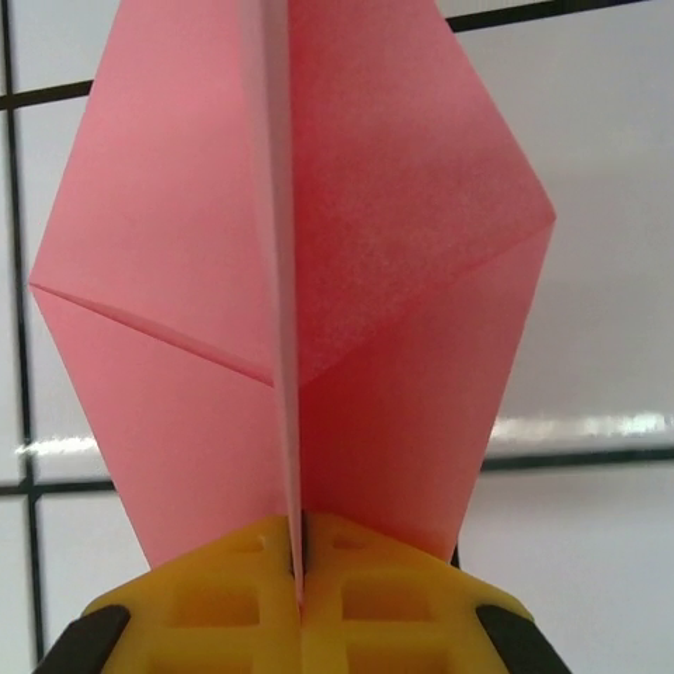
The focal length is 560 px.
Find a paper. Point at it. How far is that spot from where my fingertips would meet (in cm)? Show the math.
Where the fingertips would meet: pixel (299, 547), depth ≈ 9.3 cm
Paper: pixel (285, 273), depth ≈ 8.2 cm
Forward = object depth - fingertip depth = 8.2 - 9.3 = -1.1 cm
Right of the fingertips ≈ -0.2 cm
Down from the fingertips ≈ -4.5 cm
Total distance = √(forward² + right² + down²) = √((-1.1)² + (-0.2)² + (-4.5)²) = 4.6 cm
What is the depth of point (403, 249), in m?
0.09
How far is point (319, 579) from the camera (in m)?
0.07
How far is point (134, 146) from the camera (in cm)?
9.1
